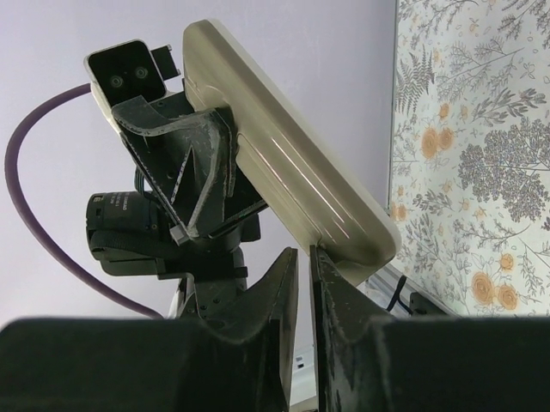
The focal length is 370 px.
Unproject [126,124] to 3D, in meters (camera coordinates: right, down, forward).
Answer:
(-0.087, -0.048, 0.227)

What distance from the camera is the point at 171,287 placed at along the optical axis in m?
0.753

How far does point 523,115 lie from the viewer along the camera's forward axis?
14.07 inches

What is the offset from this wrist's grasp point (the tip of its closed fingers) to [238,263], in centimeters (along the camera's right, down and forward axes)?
(-4.6, 3.5, 21.1)

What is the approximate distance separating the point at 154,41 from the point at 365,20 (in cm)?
39.2

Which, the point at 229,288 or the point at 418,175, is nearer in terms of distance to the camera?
the point at 229,288

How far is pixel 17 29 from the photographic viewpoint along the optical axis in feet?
2.065

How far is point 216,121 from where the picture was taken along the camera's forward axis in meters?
0.156

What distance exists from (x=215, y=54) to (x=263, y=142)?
0.140ft

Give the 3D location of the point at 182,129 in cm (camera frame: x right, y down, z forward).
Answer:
(-4.4, -3.7, 18.4)

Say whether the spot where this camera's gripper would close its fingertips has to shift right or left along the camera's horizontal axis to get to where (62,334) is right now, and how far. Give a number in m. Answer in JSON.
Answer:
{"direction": "left", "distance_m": 0.031}

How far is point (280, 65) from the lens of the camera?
0.699 m

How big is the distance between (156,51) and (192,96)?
12.5 cm

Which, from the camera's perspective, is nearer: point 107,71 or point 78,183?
point 107,71

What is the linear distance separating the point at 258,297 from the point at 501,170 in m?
0.396

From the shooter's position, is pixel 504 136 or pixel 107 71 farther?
pixel 504 136

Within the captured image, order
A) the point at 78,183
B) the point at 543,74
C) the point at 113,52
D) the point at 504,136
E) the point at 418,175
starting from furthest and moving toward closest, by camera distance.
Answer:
the point at 78,183 > the point at 418,175 > the point at 504,136 > the point at 543,74 > the point at 113,52

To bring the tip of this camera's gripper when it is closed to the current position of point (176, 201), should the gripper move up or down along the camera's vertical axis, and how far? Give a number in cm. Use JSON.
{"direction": "up", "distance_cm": 2.3}

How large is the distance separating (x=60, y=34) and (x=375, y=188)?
24.73 inches

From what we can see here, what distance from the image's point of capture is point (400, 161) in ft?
2.053

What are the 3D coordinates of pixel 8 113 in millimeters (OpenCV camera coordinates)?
(-441, -153, 651)

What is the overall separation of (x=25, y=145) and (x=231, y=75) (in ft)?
2.150

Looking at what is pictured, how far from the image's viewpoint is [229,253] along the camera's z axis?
13.24 inches

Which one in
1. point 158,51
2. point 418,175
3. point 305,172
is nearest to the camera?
point 305,172

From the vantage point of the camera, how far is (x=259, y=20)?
0.679 metres

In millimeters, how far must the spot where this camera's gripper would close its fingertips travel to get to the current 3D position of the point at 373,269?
28

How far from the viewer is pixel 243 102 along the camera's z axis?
0.152m
